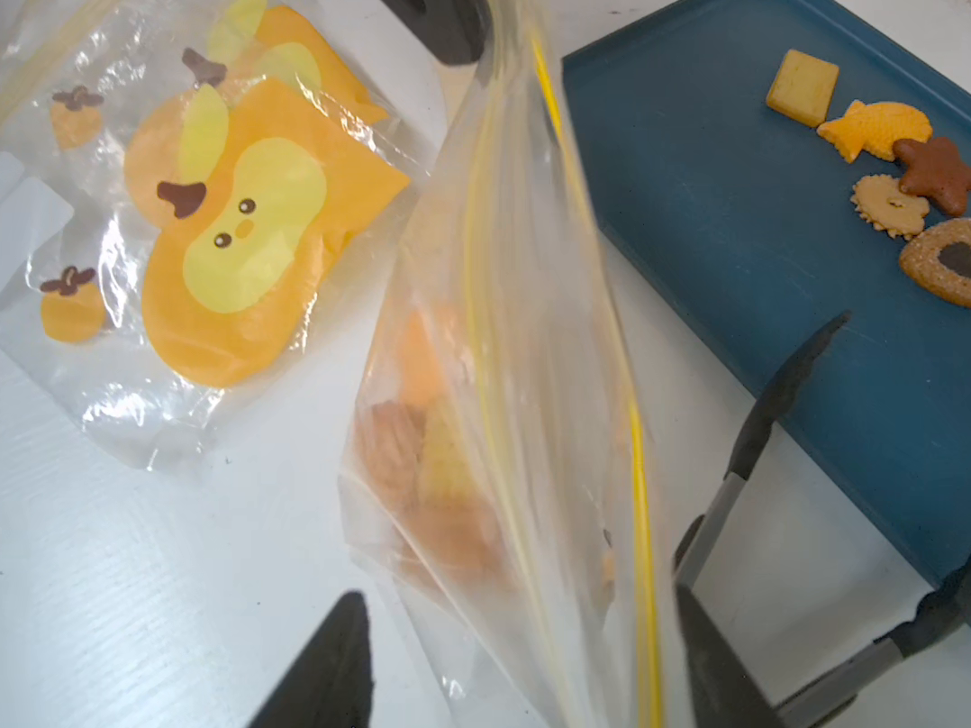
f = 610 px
With respect to the fingers, the blue tray at pixel (722,192) is located on the right.
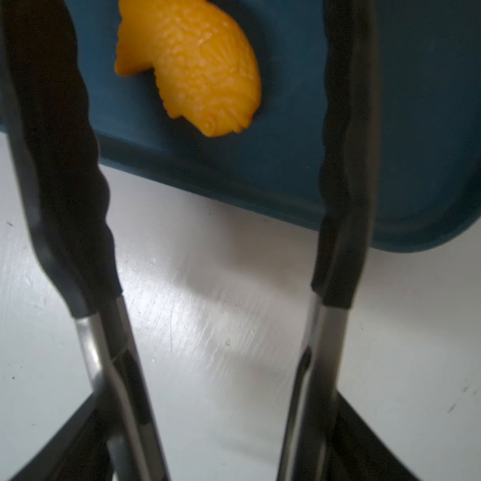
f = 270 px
With respect to the fingers, the orange fish cookie at pixel (181,37) is located on the left.
